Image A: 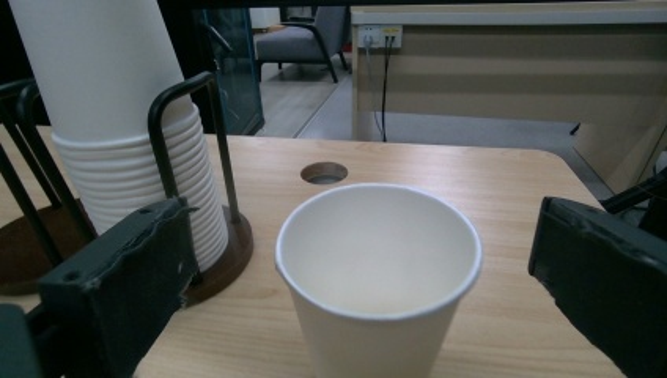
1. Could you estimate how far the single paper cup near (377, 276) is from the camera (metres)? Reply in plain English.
Roughly 0.177 m from the viewpoint.
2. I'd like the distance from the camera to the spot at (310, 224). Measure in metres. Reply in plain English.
Its depth is about 0.147 m.
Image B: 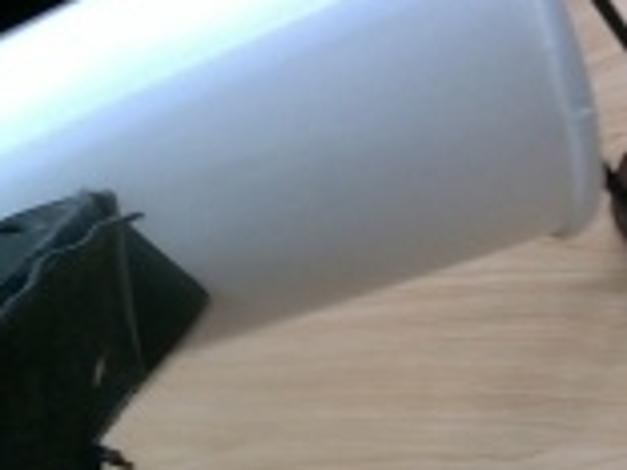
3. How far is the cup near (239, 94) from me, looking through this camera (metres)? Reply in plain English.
That's 0.125 m.
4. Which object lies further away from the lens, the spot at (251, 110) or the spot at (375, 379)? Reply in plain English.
I'd go with the spot at (375, 379).
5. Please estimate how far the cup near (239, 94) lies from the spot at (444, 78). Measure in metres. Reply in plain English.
The distance is about 0.029 m.
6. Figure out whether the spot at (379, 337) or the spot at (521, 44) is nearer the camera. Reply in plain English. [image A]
The spot at (379, 337) is the nearer one.
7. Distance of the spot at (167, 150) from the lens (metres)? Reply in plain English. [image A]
Its depth is about 0.180 m.
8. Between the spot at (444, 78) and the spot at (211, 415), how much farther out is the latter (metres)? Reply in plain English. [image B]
Approximately 0.305 m.
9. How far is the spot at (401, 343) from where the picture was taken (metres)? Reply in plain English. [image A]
I'd say 0.110 m.
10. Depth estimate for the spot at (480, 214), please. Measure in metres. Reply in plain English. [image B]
About 0.135 m from the camera.
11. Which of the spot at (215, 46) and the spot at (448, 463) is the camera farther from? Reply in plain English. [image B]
The spot at (448, 463) is farther.
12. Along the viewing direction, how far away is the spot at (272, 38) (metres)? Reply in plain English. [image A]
3.020 m, roughly.
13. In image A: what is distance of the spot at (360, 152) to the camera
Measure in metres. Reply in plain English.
Somewhere near 0.401 m.
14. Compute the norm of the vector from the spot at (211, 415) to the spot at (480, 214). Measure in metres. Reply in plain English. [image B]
Somewhere around 0.314 m.
